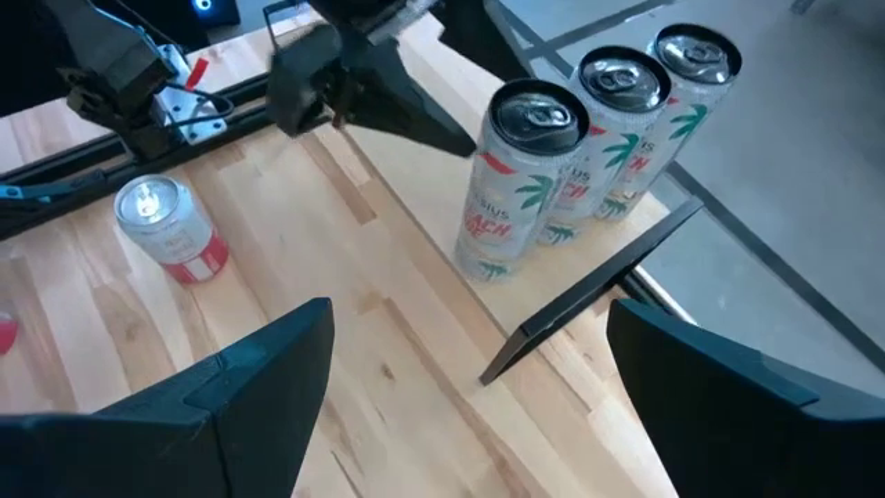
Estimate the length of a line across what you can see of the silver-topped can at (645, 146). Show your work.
Physical size: about 15.5 cm
Opposite edges: (606, 218), (710, 30)
Size in the image = sqrt((710 - 606)^2 + (218 - 30)^2) = 215 px
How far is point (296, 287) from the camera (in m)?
0.504
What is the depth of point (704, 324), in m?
1.443
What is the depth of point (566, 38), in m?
2.110
